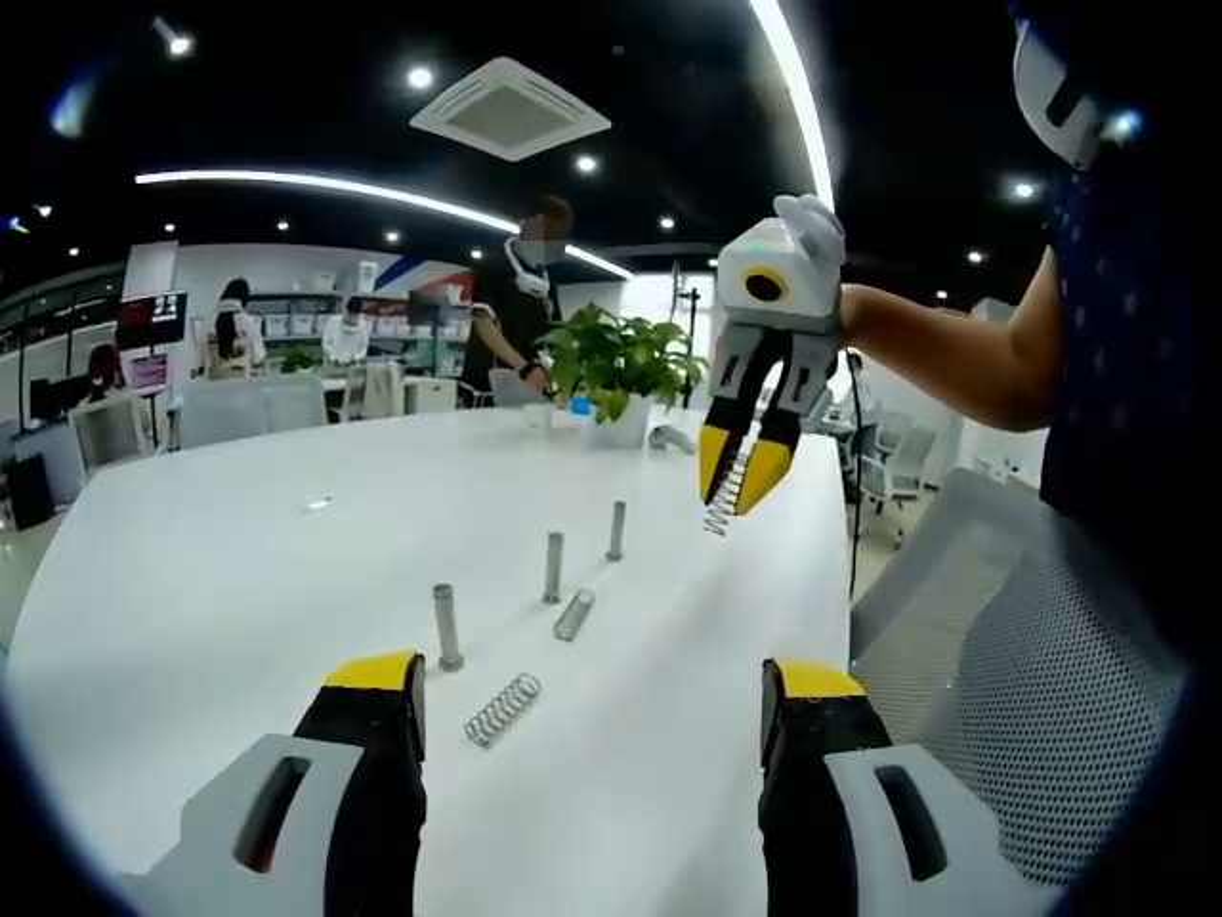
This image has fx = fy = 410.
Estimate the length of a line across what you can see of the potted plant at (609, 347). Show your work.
Physical size ≈ 26.4 cm
Edge pixels: (580, 312), (653, 401)
Size in pixels = √((653 - 580)² + (401 - 312)²) = 115 px
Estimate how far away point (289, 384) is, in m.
0.883
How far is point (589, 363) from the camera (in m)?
0.841
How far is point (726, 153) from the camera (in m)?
2.398
